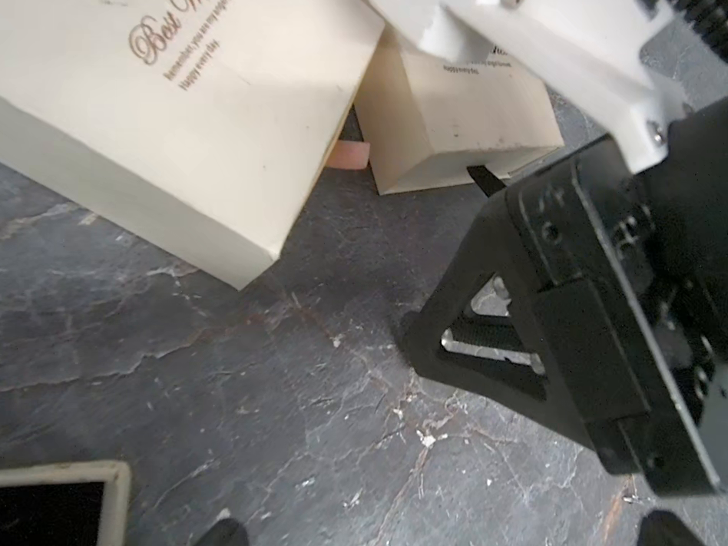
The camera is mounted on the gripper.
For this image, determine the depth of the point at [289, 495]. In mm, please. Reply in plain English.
It's 160 mm away.
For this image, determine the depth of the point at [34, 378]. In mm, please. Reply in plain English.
It's 139 mm away.
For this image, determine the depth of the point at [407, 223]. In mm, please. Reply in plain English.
It's 206 mm away.
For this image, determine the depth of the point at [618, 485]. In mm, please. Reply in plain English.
It's 229 mm away.
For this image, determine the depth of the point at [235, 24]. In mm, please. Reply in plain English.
It's 148 mm away.
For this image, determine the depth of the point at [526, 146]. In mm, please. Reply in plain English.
It's 198 mm away.
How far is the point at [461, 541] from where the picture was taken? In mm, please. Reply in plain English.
About 183 mm from the camera.
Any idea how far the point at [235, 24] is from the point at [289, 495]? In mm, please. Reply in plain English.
Roughly 128 mm.
